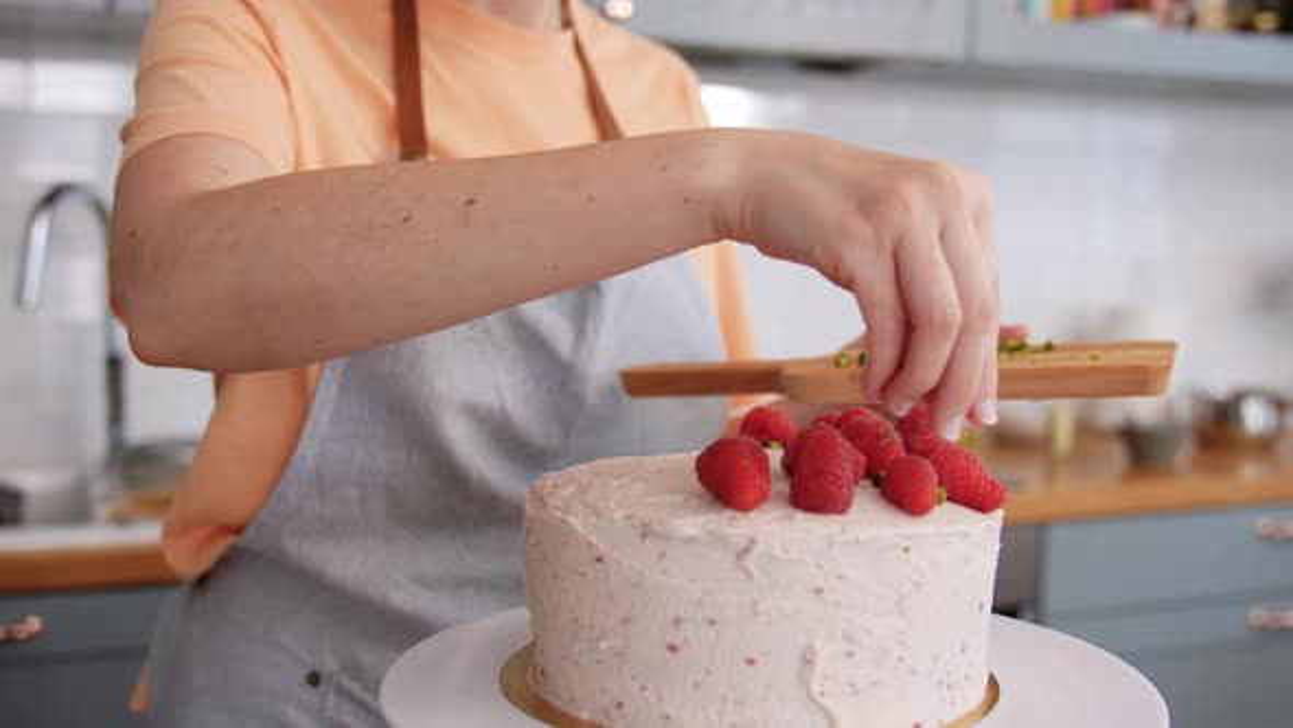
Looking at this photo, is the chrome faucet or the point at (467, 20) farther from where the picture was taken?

The chrome faucet

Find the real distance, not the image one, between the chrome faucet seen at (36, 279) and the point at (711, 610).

3.9 ft

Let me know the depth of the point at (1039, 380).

3.7 ft

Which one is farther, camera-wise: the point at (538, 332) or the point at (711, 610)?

The point at (538, 332)

